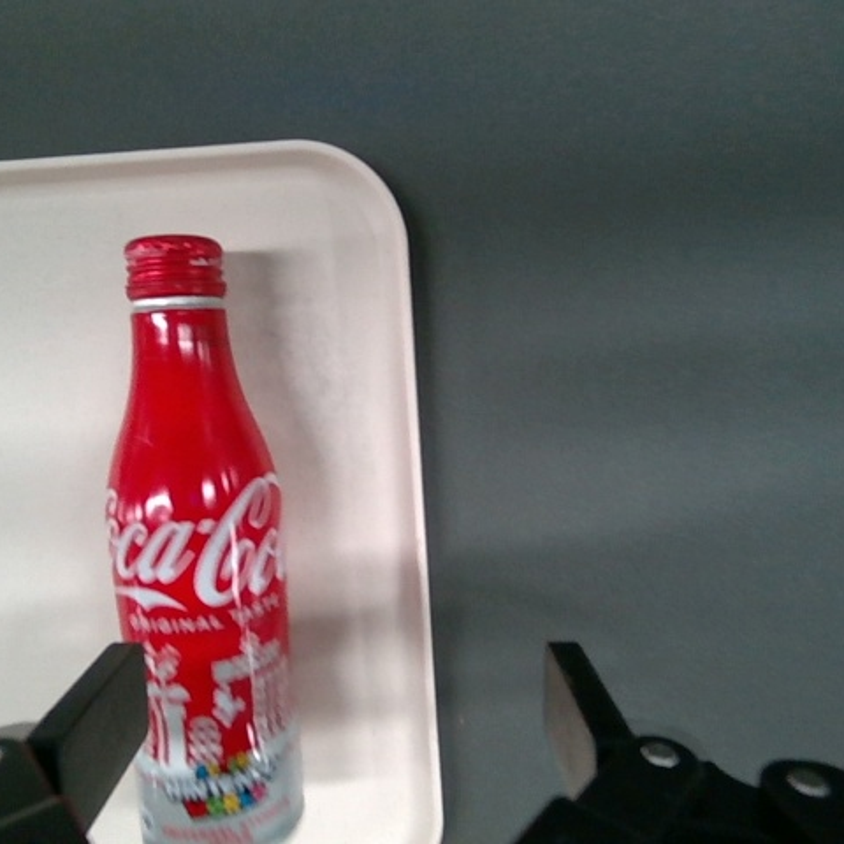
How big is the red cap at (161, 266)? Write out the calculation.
True span ≈ 2.6 cm
Endpoints: (127, 268), (221, 264)
Span in the image = sqrt((221 - 127)^2 + (268 - 264)^2) = 94 px
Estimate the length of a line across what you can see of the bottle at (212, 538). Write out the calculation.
True span ≈ 4.7 cm
Endpoints: (112, 546), (278, 534)
Span in the image = sqrt((278 - 112)^2 + (546 - 534)^2) = 166 px
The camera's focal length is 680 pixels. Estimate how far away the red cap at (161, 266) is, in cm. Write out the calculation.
Distance from the camera = focal length * true span / span in the image = 680 * 2.6 / 94 = 18.8 cm
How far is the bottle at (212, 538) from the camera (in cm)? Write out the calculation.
Distance from the camera = focal length * true span / span in the image = 680 * 4.7 / 166 = 19.3 cm
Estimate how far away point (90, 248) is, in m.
0.23
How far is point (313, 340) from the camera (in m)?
0.24
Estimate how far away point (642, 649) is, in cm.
25.3
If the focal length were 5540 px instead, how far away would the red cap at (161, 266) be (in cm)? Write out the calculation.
Distance from the camera = focal length * true span / span in the image = 5540 * 2.6 / 94 = 153.2 cm
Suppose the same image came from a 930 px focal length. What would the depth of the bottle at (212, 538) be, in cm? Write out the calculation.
Distance from the camera = focal length * true span / span in the image = 930 * 4.7 / 166 = 26.3 cm
